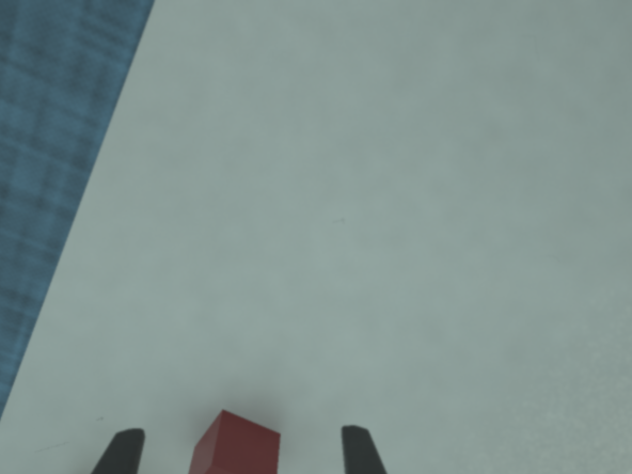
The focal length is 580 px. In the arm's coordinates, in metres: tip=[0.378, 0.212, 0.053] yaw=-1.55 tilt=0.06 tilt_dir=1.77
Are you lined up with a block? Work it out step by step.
Block: at (233, 467)
Where the gripper would land: (265, 293)
Gap right in the picture: about -0.010 m
Gap up in the picture: about -0.056 m
Picture right, in the arm's axes = (cos(yaw), sin(yaw)) = (cos(-1.55), sin(-1.55)) = (0.021, -1.000)
Picture up, in the arm's axes = (-sin(yaw), cos(yaw)) = (1.000, 0.021)
Move = gap right * picture right + gap up * picture up = -0.010 * (0.021, -1.000) + (-0.056) * (1.000, 0.021) = (-0.056, 0.009) m
Goal = tip + move = (0.378, 0.212) + (-0.056, 0.009) = (0.322, 0.221) m
Distance to move = sqrt((-0.056)^2 + 0.009^2) = 0.057 m
Lined up (within 0.02 m)? 0.057 >= 0.02, so no
